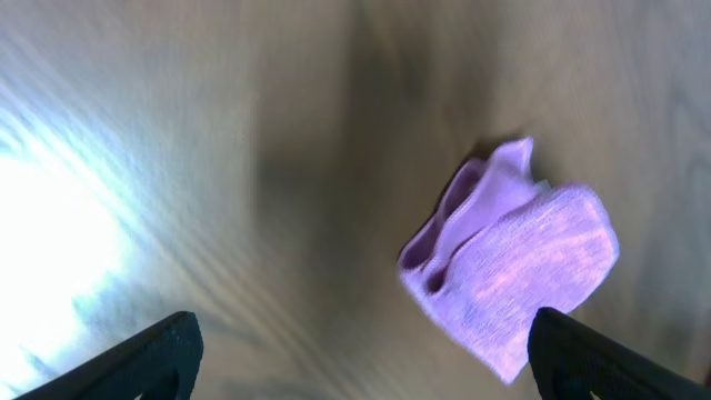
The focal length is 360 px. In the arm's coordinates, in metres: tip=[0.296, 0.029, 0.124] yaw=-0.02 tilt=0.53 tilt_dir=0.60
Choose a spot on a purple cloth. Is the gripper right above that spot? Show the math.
Purple cloth: at (509, 255)
Spot straight below the gripper: (259, 224)
Error right in the image ≈ 0.157 m
Error up in the image ≈ -0.025 m
Image right, in the arm's axes = (cos(yaw), sin(yaw)) = (cos(-0.02), sin(-0.02)) = (1.000, -0.020)
Image up, in the arm's axes = (-sin(yaw), cos(yaw)) = (0.020, 1.000)
Move = error right × image right + error up × image up = 0.157 × (1.000, -0.020) + (-0.025) × (0.020, 1.000) = (0.157, -0.028) m
Goal = tip + move = (0.296, 0.029) + (0.157, -0.028) = (0.453, 0.001) m
Distance to move = √(0.157² + (-0.028)²) = 0.159 m
Lined up (within 0.02 m)? 0.159 ≥ 0.02, so no
